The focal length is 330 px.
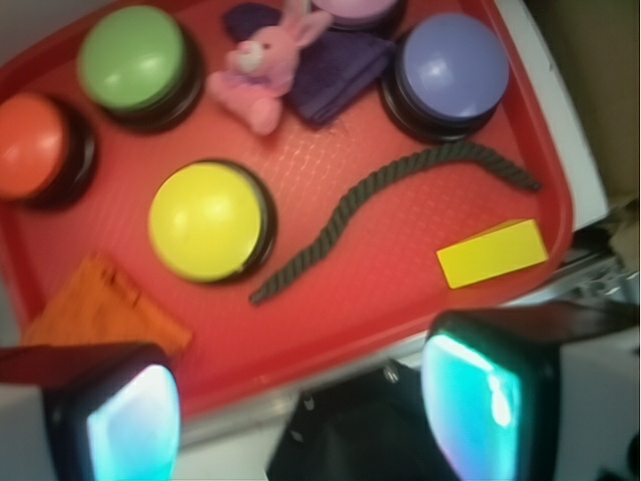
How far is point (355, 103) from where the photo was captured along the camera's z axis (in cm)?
23.4

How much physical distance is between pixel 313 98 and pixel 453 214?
127 millimetres

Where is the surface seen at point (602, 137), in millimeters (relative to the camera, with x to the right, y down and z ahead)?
(236, -85, 238)

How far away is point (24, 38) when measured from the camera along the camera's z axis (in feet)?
0.76

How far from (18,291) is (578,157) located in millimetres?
442

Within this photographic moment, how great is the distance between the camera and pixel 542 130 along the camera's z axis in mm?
220

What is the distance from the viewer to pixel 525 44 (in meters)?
0.24

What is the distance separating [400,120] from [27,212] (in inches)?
11.21

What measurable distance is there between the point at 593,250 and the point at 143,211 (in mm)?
340

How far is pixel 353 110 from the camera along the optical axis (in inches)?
9.21

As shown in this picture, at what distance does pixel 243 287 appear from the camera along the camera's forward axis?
237 mm

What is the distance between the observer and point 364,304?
0.775 ft

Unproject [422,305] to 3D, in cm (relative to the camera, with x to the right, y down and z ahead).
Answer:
(8.3, 4.2, 23.3)

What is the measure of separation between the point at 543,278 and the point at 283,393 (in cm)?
20.1

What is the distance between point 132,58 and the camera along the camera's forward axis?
0.669 feet

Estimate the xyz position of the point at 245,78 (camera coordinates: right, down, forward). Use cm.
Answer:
(-3.7, -10.4, 20.4)

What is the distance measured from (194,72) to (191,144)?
0.160ft

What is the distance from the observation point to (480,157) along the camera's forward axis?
226 millimetres
